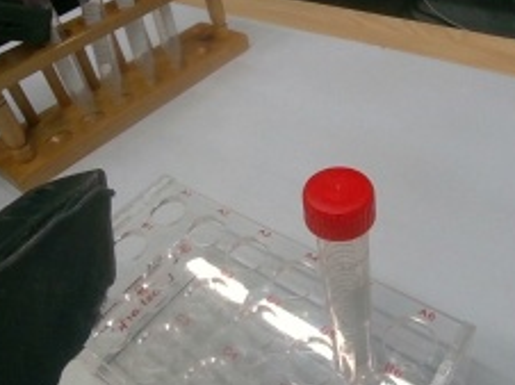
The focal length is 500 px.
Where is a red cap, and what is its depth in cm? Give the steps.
Pixel: (338, 190)
Edges: (339, 167), (339, 240)
Size in pixels = 240 − 167 = 73 px
Physical size ≈ 2.2 cm
Distance from the camera = focal length × physical size ÷ size in pixels = 500 × 2.2 ÷ 73 = 15.1 cm
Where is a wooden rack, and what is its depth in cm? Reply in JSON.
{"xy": [42, 142], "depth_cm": 37.6}
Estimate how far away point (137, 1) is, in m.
0.383
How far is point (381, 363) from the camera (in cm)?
15.9
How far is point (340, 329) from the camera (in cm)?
17.0
